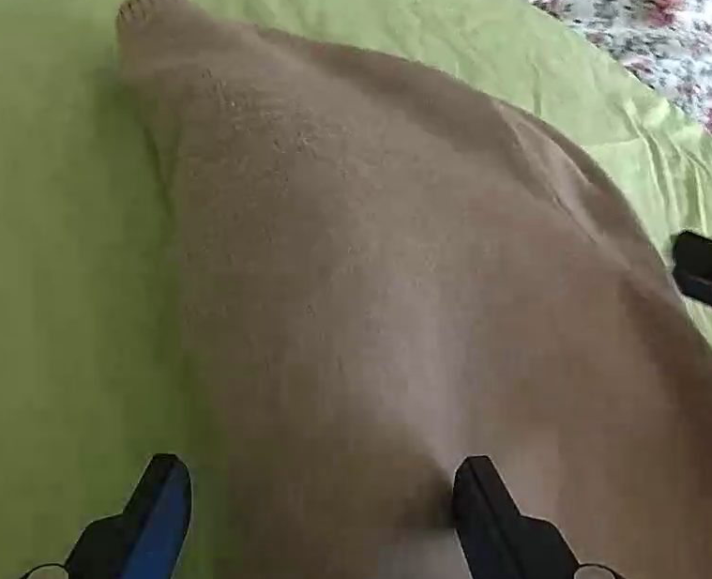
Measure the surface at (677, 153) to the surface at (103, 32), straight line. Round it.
50 cm
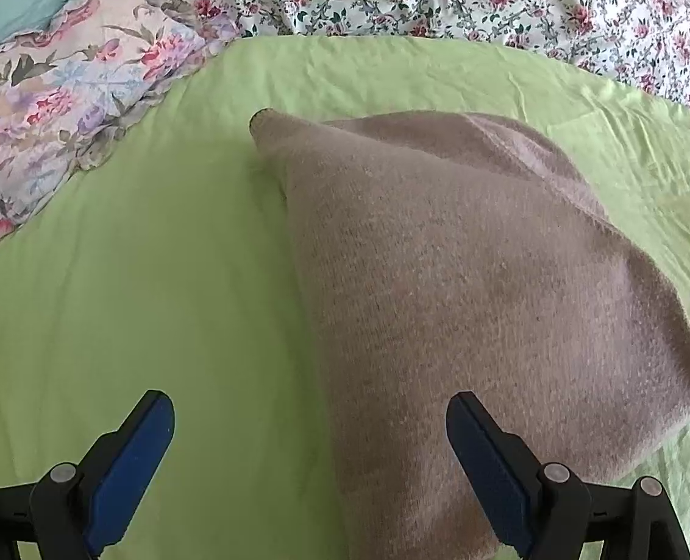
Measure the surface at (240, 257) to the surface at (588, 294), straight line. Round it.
22 cm
